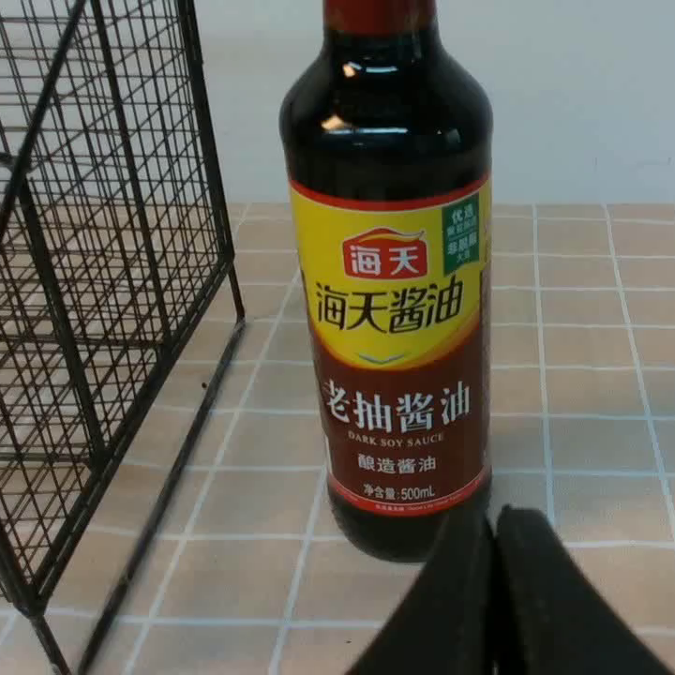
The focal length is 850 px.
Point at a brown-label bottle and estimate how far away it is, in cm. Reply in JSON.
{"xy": [394, 375], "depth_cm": 28.0}
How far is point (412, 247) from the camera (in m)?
0.254
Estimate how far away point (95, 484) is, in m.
0.320
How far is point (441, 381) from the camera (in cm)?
28.6
